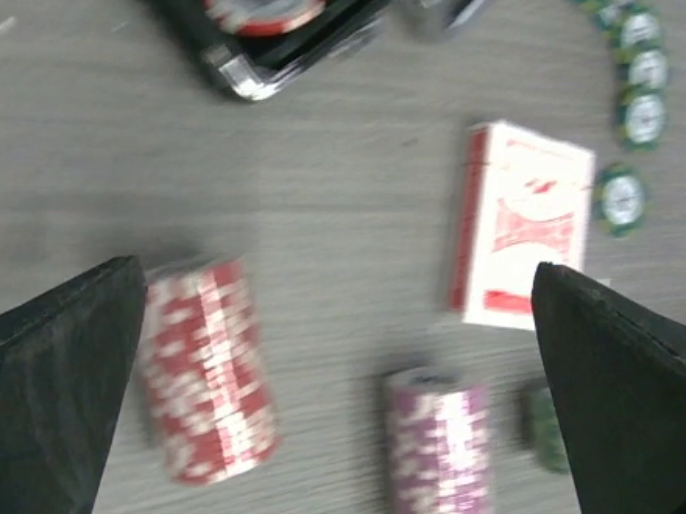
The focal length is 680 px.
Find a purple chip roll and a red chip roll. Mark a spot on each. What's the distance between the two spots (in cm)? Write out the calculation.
Purple chip roll: at (437, 402), depth ≈ 26.1 cm
Red chip roll: at (208, 391), depth ≈ 21.3 cm
Gap across the image ≈ 8.1 cm
Depth gap = 26.1 - 21.3 = 4.8 cm
Distance = sqrt(gap across the image^2 + depth gap^2) = sqrt(8.1^2 + 4.8^2) = 9.4 cm
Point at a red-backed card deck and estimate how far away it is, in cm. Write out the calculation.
Location: (529, 176)
Edge pixels: (512, 328), (533, 131)
Apparent span = sqrt((533 - 512)^2 + (328 - 131)^2) = 198 px
True span ≈ 9.1 cm
Depth = focal length * true span / apparent span = 680 * 9.1 / 198 = 31.3 cm
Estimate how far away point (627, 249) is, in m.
0.374
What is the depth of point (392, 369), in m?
0.293
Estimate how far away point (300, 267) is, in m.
0.273
